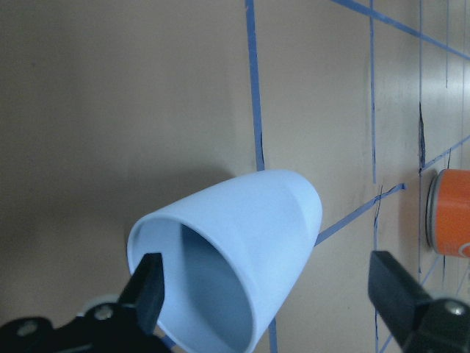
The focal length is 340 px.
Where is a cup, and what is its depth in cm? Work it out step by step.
Location: (236, 242)
Edges: (204, 190), (267, 327)
Size in pixels = √((267 − 204)² + (327 − 190)²) = 151 px
Real size ≈ 7.2 cm
Depth = focal length × real size / size in pixels = 340 × 7.2 / 151 = 16.2 cm
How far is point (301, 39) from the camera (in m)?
0.315
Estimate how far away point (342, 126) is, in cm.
38.9
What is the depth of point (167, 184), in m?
0.196
